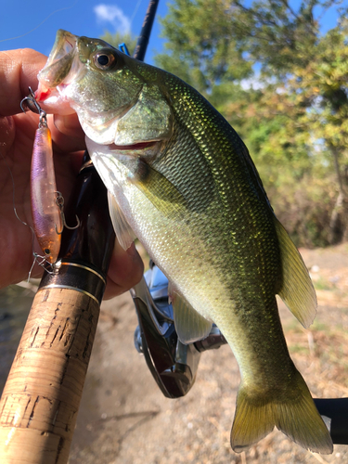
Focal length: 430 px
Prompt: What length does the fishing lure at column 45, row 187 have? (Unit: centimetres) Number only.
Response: 6.8

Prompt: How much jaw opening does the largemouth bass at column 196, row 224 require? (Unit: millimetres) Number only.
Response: 60

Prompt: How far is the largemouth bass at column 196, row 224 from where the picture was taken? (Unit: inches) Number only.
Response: 6.8

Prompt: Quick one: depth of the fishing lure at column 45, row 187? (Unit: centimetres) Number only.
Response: 16.7

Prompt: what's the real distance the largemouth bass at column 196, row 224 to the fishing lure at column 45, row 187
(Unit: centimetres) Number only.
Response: 6.0

